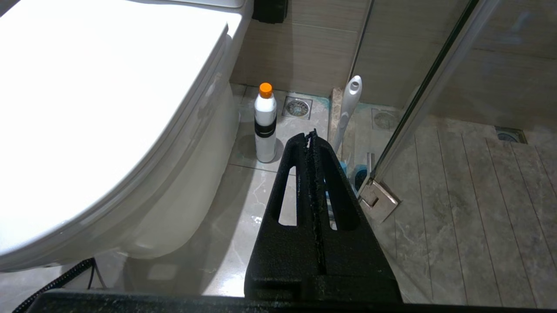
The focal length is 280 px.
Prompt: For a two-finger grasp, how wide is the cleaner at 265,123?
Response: 5.9 cm.

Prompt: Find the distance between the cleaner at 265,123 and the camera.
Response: 74.1 cm.

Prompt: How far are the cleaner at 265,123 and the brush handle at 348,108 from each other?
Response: 29.4 cm.

